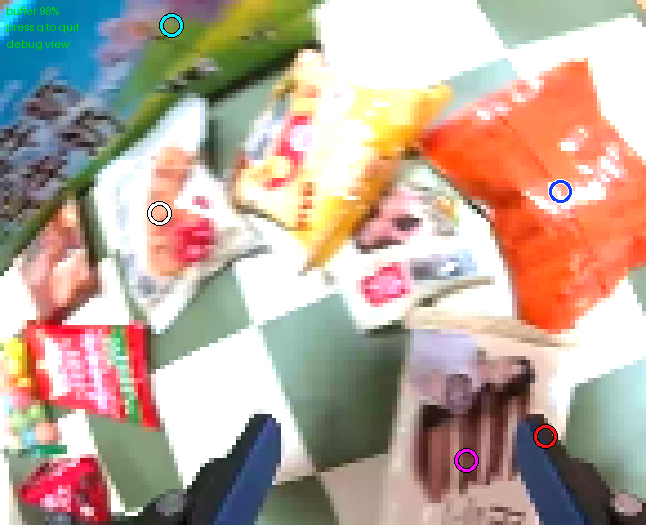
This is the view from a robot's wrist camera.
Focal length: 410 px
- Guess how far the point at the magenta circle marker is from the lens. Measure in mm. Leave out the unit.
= 142
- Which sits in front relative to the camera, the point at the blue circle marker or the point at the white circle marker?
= point at the blue circle marker
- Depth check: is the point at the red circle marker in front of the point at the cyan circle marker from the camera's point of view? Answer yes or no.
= yes
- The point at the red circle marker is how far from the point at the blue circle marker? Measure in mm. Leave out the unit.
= 99
